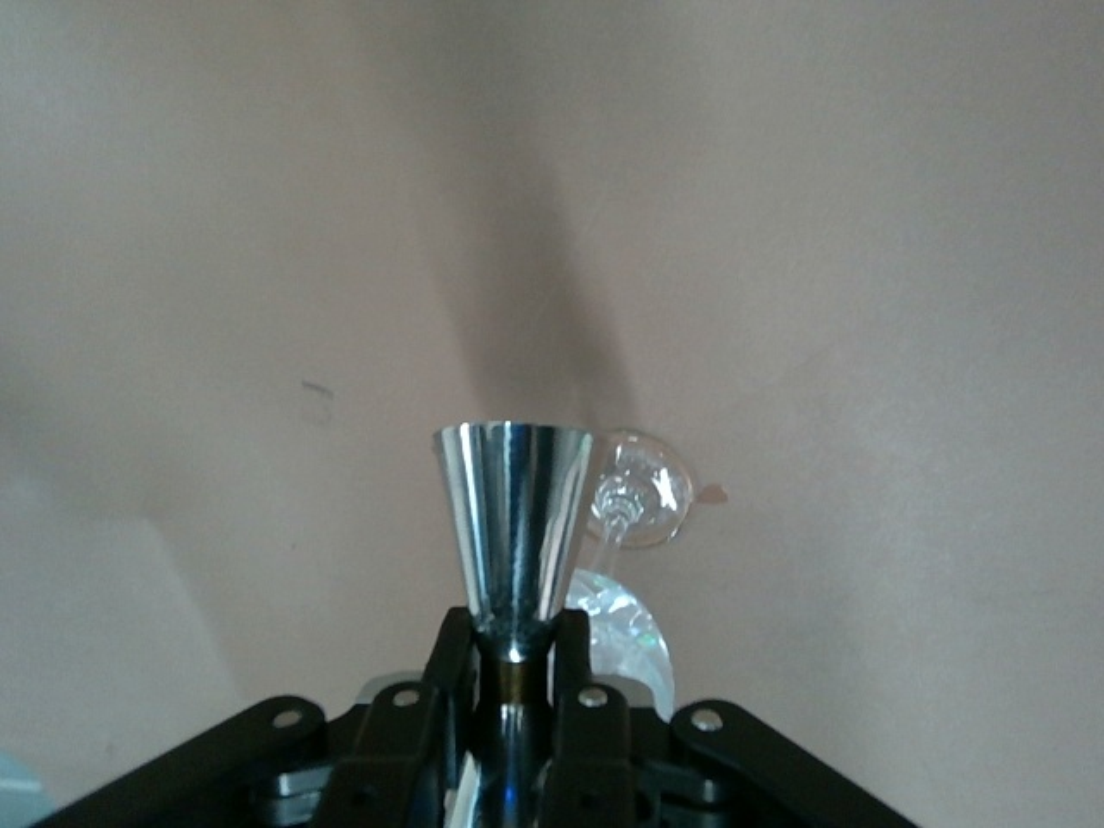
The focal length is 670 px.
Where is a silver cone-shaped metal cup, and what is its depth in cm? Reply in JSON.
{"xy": [520, 482], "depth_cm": 14.6}
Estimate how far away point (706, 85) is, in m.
0.27
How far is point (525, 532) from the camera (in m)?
0.14
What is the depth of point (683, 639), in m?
0.38
